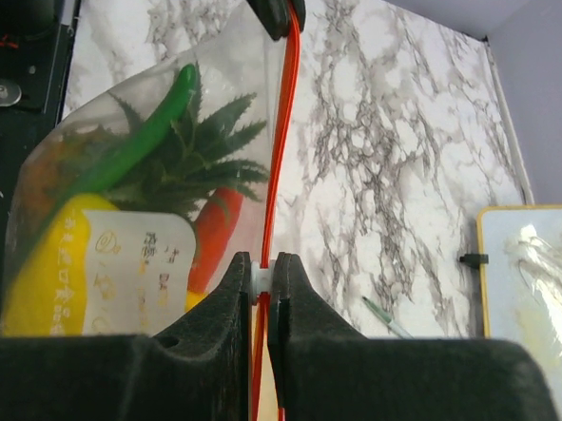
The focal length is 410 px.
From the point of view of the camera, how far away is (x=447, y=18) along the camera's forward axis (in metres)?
0.80

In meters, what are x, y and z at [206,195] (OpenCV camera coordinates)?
(-0.031, -0.007, 0.176)

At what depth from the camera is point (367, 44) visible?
25.27 inches

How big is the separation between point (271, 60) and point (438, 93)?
59.6 centimetres

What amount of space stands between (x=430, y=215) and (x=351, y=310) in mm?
201

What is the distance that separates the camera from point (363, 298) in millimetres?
486

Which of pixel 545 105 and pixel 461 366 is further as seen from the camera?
pixel 545 105

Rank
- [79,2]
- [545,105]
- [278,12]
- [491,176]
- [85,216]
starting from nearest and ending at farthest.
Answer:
[278,12] < [85,216] < [79,2] < [491,176] < [545,105]

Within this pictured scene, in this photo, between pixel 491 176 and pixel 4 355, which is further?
pixel 491 176

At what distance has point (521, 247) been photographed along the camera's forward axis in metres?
0.56

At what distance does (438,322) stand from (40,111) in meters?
0.51

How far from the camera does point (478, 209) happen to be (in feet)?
2.09

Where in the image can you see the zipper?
(284,121)

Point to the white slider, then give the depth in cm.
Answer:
[262, 279], 11.5 cm

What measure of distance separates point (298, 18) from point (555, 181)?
2.318ft

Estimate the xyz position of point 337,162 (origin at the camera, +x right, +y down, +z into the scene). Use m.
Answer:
(0.073, -0.062, 0.538)

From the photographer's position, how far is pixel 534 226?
561mm

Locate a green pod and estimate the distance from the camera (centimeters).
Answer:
[137,143], 19.2 centimeters

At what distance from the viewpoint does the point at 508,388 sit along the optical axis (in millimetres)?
31

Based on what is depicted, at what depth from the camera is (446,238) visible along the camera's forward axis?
1.917 ft
